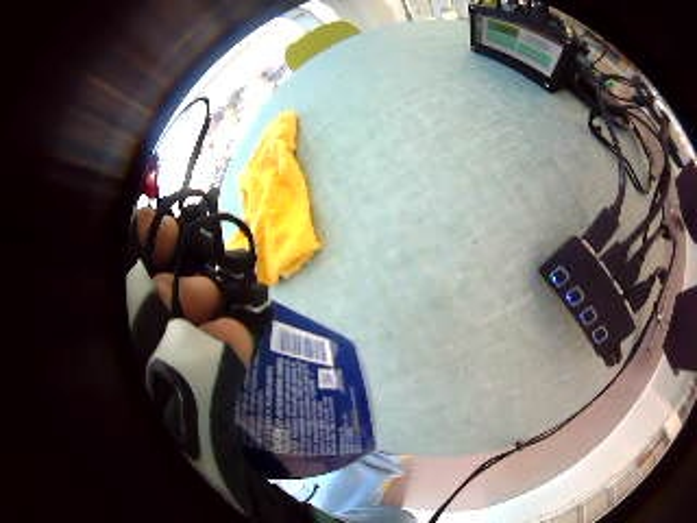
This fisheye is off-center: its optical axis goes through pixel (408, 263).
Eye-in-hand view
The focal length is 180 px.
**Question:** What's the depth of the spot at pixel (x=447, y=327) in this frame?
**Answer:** 5.2 inches.

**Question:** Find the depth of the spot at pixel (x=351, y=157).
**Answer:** 5.8 inches.

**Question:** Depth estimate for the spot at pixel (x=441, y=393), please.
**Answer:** 5.4 inches.

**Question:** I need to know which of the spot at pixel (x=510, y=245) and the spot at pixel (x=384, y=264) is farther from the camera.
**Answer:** The spot at pixel (x=384, y=264).

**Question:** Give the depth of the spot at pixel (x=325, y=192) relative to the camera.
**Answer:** 6.1 inches.

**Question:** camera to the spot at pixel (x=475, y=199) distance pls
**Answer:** 4.9 inches.

